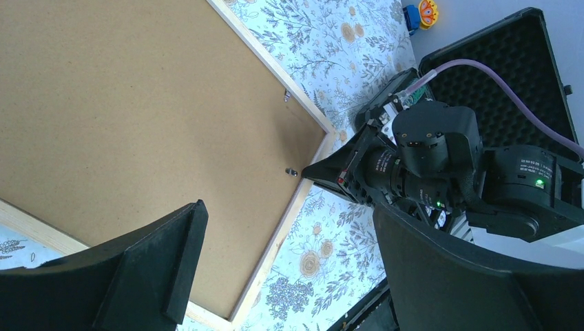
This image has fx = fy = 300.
Seen from the camera, the point at (144,136) lies at a depth of 13 inches.
The point at (46,85) is at a depth of 11 inches.
The distance of the point at (144,136) from the point at (266,188) is about 7 inches.
Of the point at (521,318) and the point at (177,125), the one with the larger depth is the point at (177,125).
The z-distance from the camera to the point at (266,188) is 16 inches.
Of the point at (237,318) and the point at (369,86), the camera is closer to the point at (237,318).
Measured in 3D, the distance from the point at (237,318) to the point at (521,318) is 15 inches.
A straight line from the point at (177,125) to the point at (46,85) would be 5 inches long.
